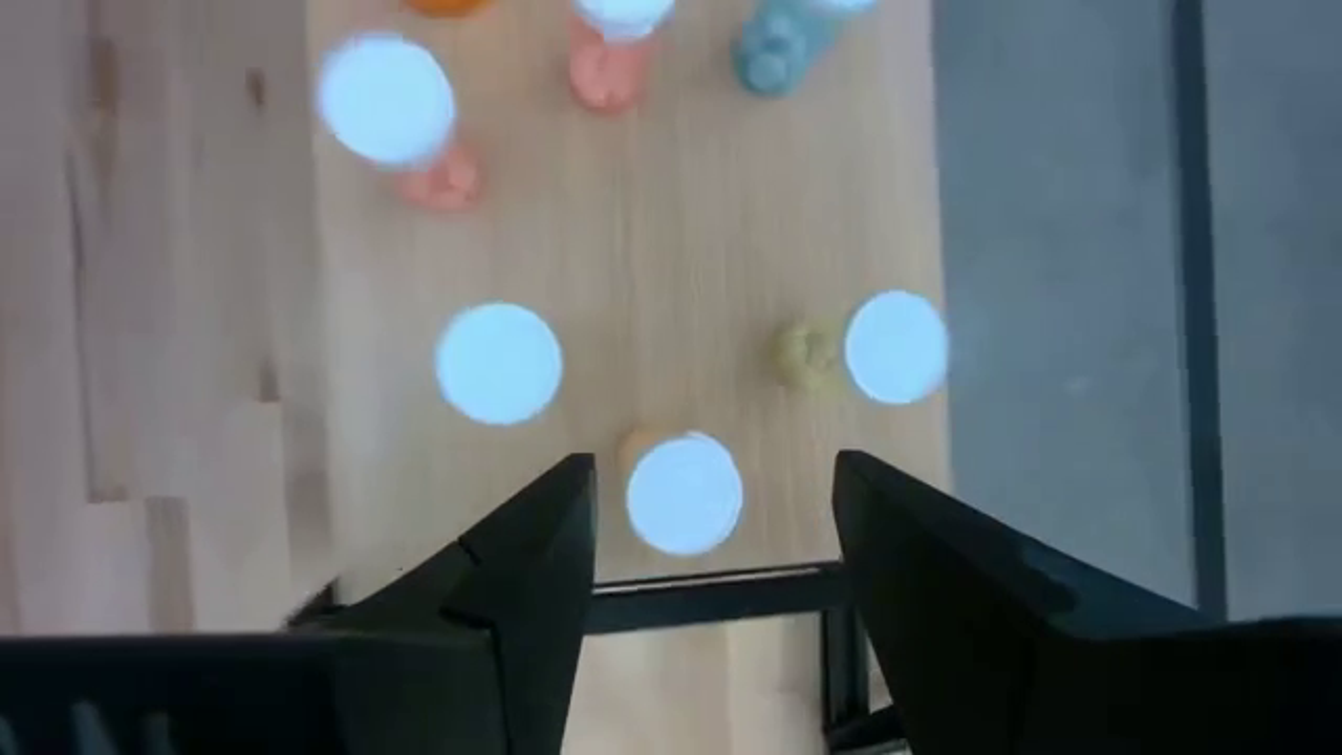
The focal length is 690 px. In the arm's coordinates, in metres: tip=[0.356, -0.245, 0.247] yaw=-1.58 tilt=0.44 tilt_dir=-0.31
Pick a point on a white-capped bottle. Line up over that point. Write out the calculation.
White-capped bottle: pixel (686, 498)
Going straight down, the gripper lands at: (685, 470)
Error right in the picture ≈ 0.000 m
Error up in the picture ≈ -0.006 m
Picture right, in the arm's axes = (cos(yaw), sin(yaw)) = (cos(-1.58), sin(-1.58)) = (-0.009, -1.000)
Picture up, in the arm's axes = (-sin(yaw), cos(yaw)) = (1.000, -0.009)
Move = error right × picture right + error up × picture up = 0.000 × (-0.009, -1.000) + (-0.006) × (1.000, -0.009) = (-0.006, 0.000) m
New position = tip + move = (0.356, -0.245) + (-0.006, 0.000) = (0.350, -0.245) m
Length of the move = √((-0.006)² + 0.000²) = 0.006 m
Lined up already (within 0.02 m)? 0.006 < 0.02, so yes
